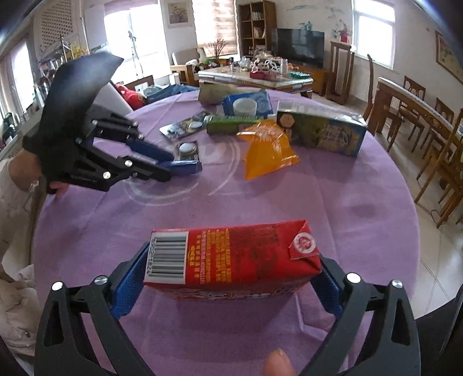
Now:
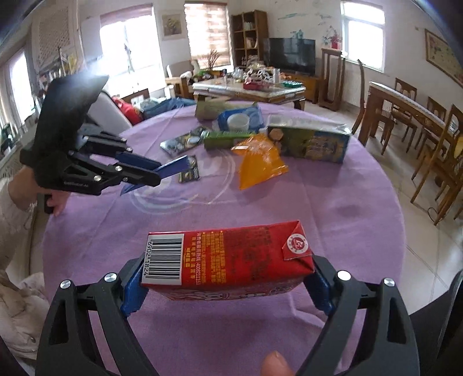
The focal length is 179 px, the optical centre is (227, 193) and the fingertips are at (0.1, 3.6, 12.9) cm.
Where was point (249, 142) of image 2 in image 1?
[257, 127]
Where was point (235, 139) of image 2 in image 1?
[241, 124]
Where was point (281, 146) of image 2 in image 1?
[292, 134]
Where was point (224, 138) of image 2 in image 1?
[229, 123]
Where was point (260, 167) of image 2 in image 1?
[269, 155]
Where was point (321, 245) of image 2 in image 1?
[334, 248]
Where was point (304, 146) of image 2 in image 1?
[317, 136]
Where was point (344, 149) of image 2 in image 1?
[359, 141]
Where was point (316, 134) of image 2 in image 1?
[330, 123]
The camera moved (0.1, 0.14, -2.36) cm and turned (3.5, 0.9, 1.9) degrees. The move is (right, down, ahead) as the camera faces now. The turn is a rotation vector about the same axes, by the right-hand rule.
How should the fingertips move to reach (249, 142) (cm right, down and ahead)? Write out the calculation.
Match in image 1: (257, 127)
Lens distortion: small
With the camera's turn undone = (257, 127) rotated by (-3.5, -0.9, -1.9) degrees = (252, 138)
Disparity in y = 138 − 142 = -4 px, too small to triangulate
Depth by eye ≈ 23.4 cm
Right of the camera ≈ 2.9 cm
Down from the camera ≈ -6.9 cm
From the fingertips = (right, down, depth) − fingertips = (2.9, -6.9, 23.4) − (0.1, 3.6, 12.9) = (2.8, -10.5, 10.5) cm
Between the fingers? no
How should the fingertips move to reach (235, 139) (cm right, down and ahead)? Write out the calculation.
Match in image 1: (241, 124)
Lens distortion: small
With the camera's turn undone = (241, 124) rotated by (-3.5, -0.9, -1.9) degrees = (236, 136)
Disparity in y = 136 − 139 = -3 px, too small to triangulate
Depth by eye ≈ 27.5 cm
Right of the camera ≈ 1.2 cm
Down from the camera ≈ -8.5 cm
From the fingertips = (right, down, depth) − fingertips = (1.2, -8.5, 27.5) − (0.1, 3.6, 12.9) = (1.1, -12.1, 14.6) cm
Between the fingers? no
